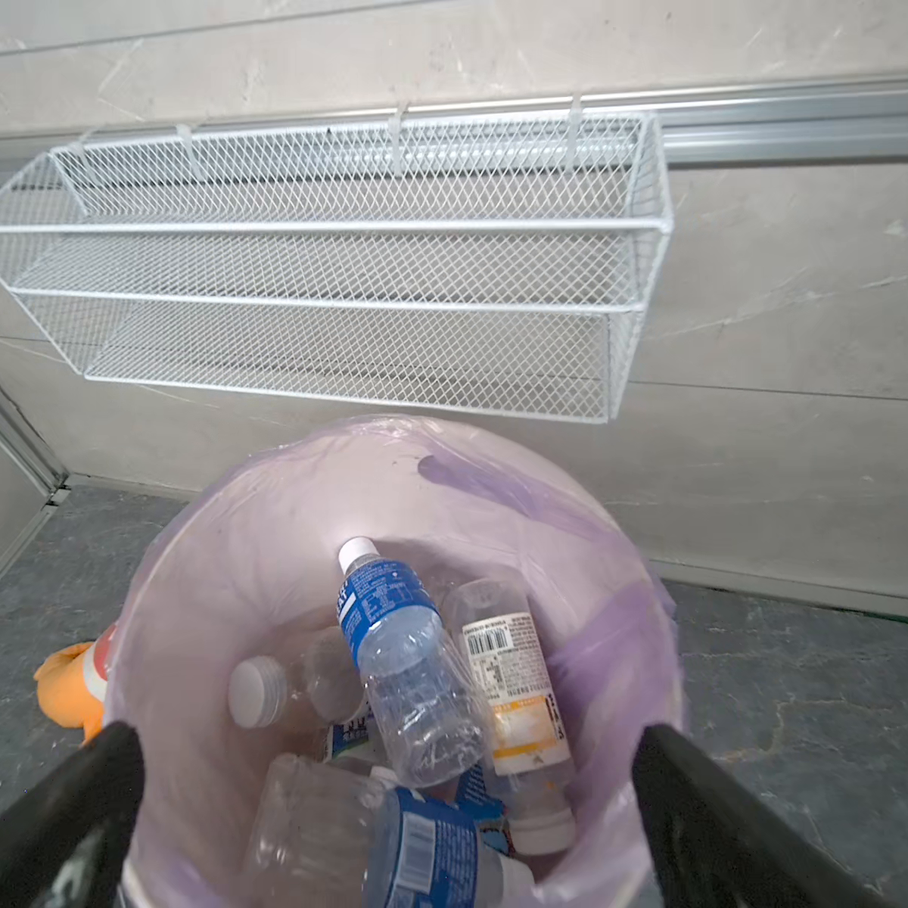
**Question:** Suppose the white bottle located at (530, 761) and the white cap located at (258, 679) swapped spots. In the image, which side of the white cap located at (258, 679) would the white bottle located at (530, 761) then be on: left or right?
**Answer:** left

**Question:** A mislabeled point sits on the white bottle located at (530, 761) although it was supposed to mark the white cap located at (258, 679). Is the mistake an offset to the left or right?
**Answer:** right

